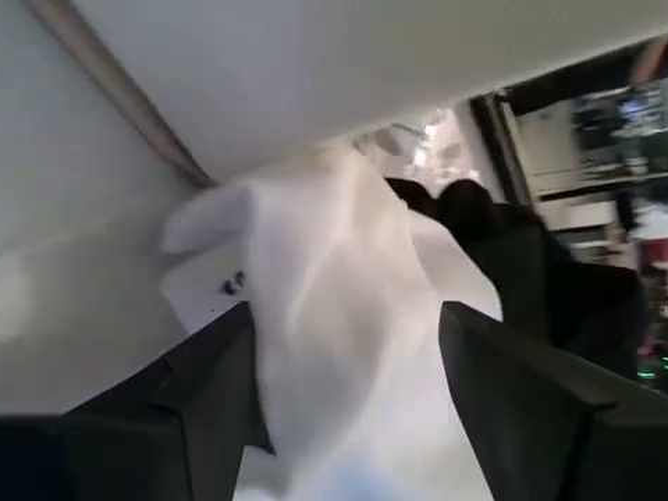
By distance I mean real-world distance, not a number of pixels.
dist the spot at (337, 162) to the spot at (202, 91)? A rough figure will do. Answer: About 0.04 m
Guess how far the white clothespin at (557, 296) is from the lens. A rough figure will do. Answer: Can't see any white clothespin
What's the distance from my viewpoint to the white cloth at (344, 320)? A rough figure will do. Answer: About 0.11 m
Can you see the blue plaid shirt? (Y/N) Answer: N
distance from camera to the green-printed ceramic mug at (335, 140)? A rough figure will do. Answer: Green-printed ceramic mug not visible
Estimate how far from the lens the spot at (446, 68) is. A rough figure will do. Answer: About 0.10 m
